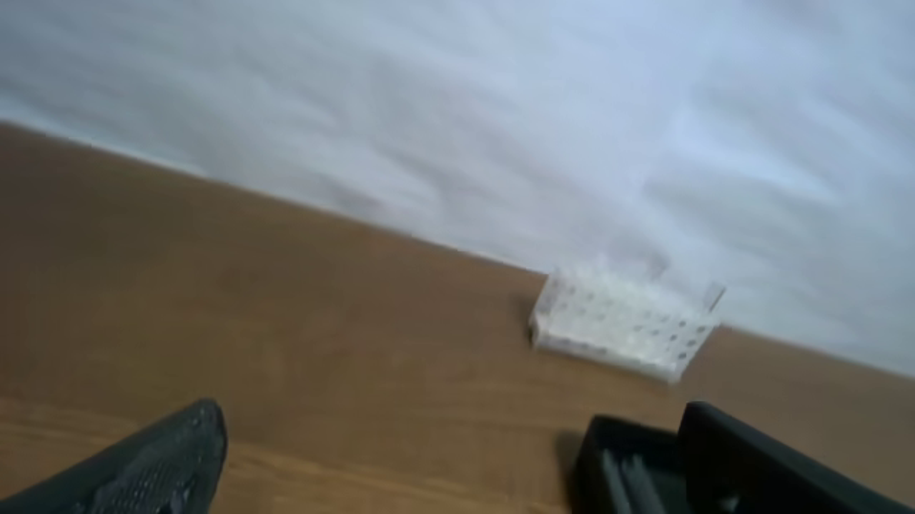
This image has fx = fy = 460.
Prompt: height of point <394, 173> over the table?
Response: 7.9 cm

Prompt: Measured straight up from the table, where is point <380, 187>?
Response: 5.4 cm

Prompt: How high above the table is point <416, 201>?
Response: 4.9 cm

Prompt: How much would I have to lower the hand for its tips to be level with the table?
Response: 20.6 cm

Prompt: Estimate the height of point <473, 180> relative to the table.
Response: 10.2 cm

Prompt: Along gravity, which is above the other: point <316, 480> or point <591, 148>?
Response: point <591, 148>

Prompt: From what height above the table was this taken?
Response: 27.9 cm

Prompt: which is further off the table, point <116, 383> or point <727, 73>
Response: point <727, 73>

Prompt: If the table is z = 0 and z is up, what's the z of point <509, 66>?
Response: 25.0 cm

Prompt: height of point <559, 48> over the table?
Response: 28.6 cm

